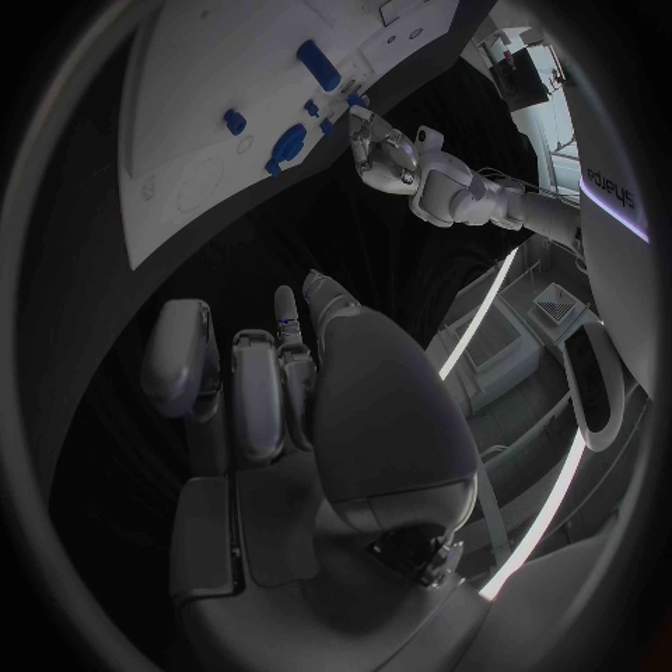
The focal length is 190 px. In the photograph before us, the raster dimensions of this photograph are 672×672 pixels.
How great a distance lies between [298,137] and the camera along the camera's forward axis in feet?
0.728

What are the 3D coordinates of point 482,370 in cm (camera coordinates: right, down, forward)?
(175.9, 32.2, 175.9)

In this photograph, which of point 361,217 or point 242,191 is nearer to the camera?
point 242,191

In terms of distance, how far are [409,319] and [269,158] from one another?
0.949 m

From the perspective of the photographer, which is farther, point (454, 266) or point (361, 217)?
point (454, 266)

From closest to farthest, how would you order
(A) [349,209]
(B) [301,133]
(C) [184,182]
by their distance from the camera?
1. (C) [184,182]
2. (B) [301,133]
3. (A) [349,209]

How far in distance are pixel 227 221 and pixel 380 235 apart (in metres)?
0.694

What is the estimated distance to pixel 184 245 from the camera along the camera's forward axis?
0.730ft

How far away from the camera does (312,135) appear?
0.281 metres

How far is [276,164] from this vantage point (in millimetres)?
247

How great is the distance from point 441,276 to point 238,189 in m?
1.151

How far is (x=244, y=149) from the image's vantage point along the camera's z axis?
16.5 centimetres

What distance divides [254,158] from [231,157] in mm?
54

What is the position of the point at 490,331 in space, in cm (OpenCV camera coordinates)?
(197.0, -4.6, 183.1)

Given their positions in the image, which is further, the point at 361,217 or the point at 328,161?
the point at 361,217

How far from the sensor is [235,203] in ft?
0.925

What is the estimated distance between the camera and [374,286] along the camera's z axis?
89.2 cm

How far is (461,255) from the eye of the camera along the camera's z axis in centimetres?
100.6

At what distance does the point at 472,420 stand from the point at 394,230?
1.960 m

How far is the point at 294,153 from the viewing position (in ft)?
0.795

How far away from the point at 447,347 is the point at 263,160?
2429mm

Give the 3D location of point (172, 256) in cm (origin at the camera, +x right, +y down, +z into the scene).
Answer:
(-23.4, -9.4, 21.0)

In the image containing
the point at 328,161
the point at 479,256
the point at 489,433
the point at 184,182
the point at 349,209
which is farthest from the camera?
the point at 489,433
